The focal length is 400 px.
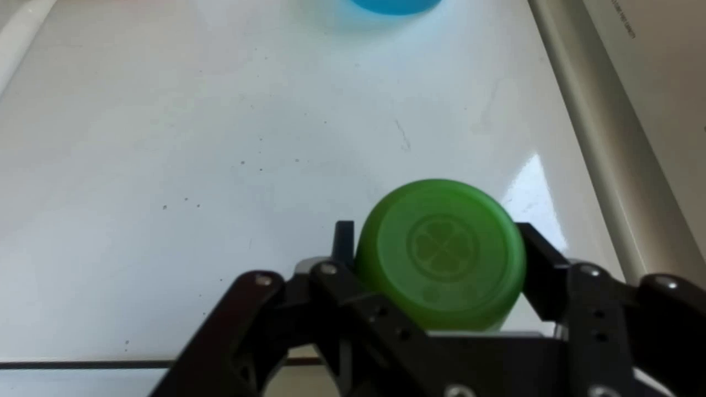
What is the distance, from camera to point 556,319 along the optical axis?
0.130m

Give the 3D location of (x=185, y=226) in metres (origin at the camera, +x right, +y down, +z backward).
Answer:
(-0.107, 0.017, -0.254)

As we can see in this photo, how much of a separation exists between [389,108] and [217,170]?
129mm

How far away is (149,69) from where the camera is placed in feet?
1.062

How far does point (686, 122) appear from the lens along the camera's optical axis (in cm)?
23.4

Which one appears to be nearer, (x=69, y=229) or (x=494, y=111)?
(x=69, y=229)

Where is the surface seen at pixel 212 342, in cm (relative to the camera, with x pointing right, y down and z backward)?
(-3.2, 3.2, -9.0)

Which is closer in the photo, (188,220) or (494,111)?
(188,220)

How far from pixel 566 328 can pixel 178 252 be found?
0.220m

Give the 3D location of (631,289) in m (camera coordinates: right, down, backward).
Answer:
(0.083, 0.027, -0.122)

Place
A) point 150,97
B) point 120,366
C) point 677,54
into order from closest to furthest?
1. point 120,366
2. point 677,54
3. point 150,97

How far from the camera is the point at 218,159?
27.8cm

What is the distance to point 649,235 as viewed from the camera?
9.46 inches

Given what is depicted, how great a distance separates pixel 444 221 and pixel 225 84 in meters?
0.238

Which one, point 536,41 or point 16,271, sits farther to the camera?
point 536,41

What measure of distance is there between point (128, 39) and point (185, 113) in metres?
0.108

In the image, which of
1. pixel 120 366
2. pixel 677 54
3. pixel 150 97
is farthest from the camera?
pixel 150 97

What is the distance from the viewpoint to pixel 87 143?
28.9 centimetres

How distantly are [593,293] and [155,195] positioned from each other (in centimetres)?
25.2

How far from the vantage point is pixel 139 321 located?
8.97 inches

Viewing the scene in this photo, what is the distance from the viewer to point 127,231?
0.254m

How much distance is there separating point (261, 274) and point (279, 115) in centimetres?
20.0

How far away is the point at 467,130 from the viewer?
0.283m
